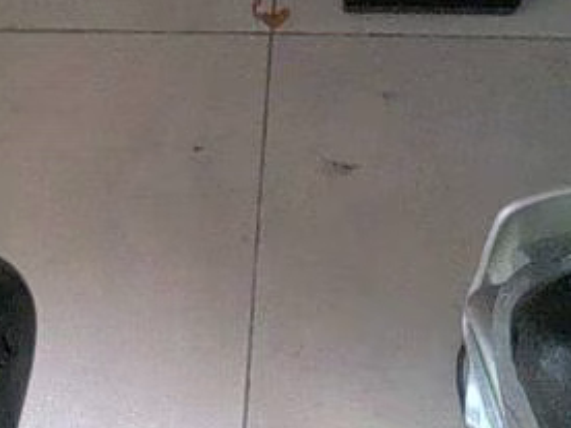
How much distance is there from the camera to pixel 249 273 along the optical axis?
1.863 ft

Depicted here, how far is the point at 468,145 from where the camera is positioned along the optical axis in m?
0.56

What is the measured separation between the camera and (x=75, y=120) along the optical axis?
59.0 centimetres

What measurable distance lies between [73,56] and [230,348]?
0.23 metres

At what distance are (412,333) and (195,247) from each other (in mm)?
156

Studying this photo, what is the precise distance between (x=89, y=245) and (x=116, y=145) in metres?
0.07

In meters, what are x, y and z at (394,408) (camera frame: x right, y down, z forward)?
(0.070, 0.127, 0.550)

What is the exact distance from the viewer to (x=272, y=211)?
0.57 metres

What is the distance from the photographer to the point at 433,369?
550 mm

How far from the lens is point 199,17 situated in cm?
58.9

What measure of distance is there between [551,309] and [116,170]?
51.1cm

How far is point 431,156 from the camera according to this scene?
0.56m

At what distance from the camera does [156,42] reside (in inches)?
23.23

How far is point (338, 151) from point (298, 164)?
0.090ft

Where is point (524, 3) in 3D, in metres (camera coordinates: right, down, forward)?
(0.155, -0.137, 0.569)

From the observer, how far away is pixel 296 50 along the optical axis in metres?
0.58

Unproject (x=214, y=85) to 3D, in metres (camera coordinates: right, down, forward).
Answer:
(-0.050, -0.088, 0.583)

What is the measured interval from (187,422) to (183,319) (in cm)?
7.0
